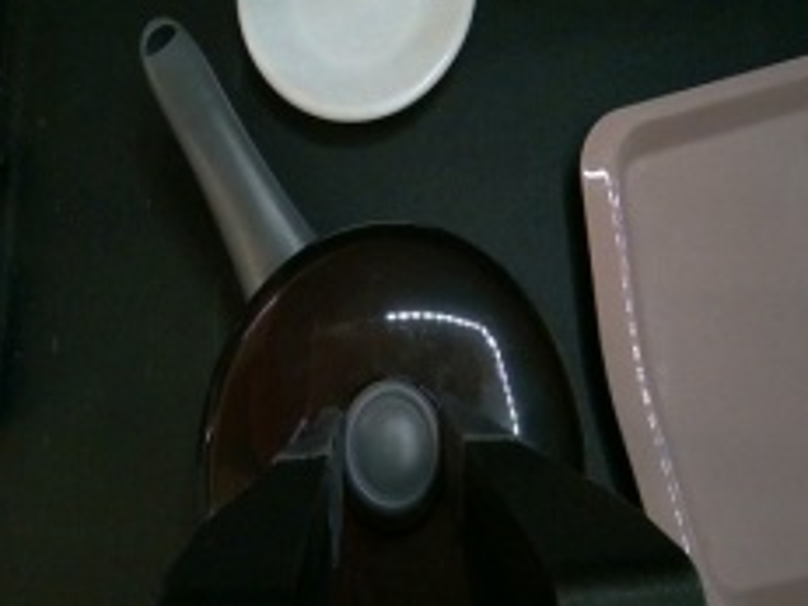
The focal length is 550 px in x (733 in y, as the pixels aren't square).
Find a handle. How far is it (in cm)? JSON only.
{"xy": [264, 229], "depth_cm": 19.8}
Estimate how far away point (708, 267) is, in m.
0.215
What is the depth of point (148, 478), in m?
0.218
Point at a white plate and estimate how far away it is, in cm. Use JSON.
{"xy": [351, 19], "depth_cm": 24.2}
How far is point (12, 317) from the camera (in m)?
0.235
